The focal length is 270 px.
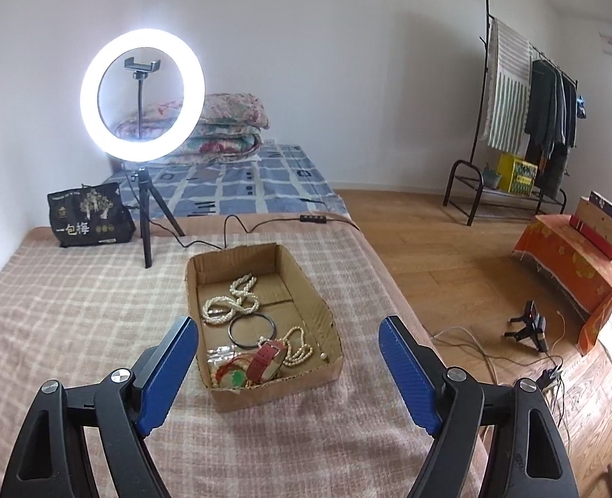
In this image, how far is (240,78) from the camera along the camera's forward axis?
1.387 metres

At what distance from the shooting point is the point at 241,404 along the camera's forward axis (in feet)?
0.899

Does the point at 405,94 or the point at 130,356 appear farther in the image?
the point at 405,94

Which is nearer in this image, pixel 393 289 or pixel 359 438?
pixel 359 438

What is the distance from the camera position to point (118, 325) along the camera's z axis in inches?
14.05

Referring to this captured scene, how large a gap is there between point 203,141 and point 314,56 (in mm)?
897

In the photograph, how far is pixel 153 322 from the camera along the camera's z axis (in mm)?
378

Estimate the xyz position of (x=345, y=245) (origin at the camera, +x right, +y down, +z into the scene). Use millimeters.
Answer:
(90, -7, 613)

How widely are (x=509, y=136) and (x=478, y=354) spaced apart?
1.588m

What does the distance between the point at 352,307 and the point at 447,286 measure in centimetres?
81.0

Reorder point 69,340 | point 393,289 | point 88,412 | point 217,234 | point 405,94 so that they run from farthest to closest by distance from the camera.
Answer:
point 405,94, point 217,234, point 393,289, point 69,340, point 88,412

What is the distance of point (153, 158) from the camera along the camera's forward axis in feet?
1.471

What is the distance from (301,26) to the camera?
1.248 m

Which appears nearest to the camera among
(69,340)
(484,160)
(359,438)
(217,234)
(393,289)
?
(359,438)

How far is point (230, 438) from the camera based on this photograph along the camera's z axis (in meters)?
0.249

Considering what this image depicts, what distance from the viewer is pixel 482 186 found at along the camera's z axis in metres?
1.454

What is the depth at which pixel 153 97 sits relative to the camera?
1306 millimetres

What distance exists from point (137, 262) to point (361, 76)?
5.446 ft

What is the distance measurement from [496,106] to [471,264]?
43.16 inches

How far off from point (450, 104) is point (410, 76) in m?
0.401

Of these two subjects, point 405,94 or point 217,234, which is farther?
point 405,94

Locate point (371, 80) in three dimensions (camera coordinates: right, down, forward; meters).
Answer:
(0.443, -1.088, 1.502)

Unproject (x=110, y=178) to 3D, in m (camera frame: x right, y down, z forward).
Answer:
(-0.921, -0.336, 1.025)
